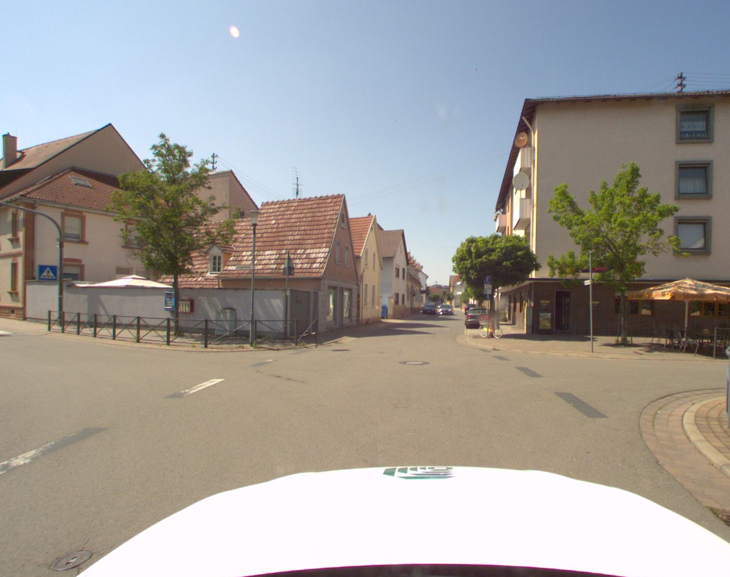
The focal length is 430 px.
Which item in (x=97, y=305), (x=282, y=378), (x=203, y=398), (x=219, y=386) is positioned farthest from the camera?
(x=97, y=305)

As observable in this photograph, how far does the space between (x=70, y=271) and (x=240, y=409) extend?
2877cm

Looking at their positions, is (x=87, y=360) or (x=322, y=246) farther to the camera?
(x=322, y=246)

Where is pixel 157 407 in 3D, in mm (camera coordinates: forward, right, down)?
(6486, -2941, 1704)

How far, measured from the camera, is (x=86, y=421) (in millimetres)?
5934

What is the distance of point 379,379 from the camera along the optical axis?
320 inches

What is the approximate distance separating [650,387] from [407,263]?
41989 millimetres

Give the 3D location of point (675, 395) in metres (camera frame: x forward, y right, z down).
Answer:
(6.85, 5.46, 1.84)

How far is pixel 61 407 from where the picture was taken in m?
6.80

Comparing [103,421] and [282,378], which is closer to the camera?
[103,421]

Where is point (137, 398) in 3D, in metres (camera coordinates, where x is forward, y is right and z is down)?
(7.24, -3.59, 1.76)

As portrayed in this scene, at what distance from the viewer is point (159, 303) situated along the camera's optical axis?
20.6m

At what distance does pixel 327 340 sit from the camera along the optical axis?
1835cm

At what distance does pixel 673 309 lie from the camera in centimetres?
2007

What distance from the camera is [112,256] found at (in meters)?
31.1

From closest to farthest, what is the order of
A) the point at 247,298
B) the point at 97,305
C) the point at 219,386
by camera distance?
the point at 219,386, the point at 247,298, the point at 97,305

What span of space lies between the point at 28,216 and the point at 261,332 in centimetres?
1939

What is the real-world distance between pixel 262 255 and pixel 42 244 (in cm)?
1442

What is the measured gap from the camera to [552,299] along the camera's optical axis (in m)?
21.6

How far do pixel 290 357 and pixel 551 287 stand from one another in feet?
50.5

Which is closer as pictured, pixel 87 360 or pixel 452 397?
pixel 452 397

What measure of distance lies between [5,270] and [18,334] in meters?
12.6

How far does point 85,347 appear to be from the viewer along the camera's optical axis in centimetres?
1496
